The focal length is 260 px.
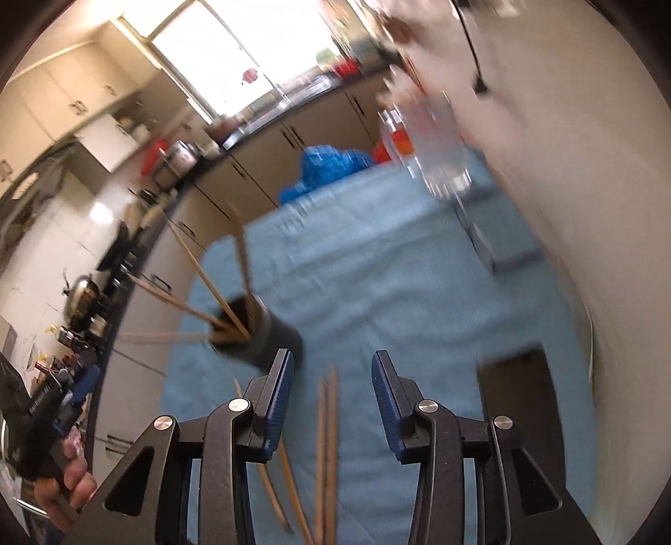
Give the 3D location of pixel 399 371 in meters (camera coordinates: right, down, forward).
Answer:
(0.074, 0.089, 0.265)

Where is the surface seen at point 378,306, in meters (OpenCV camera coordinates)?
(0.060, 0.022, 0.322)

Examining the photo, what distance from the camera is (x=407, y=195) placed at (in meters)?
0.404

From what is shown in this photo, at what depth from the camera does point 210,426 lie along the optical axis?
0.206ft

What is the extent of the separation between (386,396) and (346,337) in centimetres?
23.3

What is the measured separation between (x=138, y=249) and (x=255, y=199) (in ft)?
2.636

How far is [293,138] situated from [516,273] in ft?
4.336

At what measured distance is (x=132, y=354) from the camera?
2.740 ft

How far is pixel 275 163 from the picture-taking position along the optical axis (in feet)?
4.399

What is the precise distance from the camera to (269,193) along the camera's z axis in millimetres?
1513

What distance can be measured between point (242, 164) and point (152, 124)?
107.6 cm

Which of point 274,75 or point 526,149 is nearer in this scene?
point 526,149

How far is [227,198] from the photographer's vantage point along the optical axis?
5.025ft

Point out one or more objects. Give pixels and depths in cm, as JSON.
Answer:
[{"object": "cloth", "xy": [378, 294], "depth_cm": 33.1}, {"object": "bag", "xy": [331, 164], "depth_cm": 74.6}, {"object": "chopsticks", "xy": [332, 440], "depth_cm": 25.2}, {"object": "cup", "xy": [273, 336], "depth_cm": 28.7}]

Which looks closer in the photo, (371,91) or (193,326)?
(193,326)

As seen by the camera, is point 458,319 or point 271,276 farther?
point 271,276

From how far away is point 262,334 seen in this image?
0.889ft

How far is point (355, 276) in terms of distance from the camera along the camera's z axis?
1.196 ft
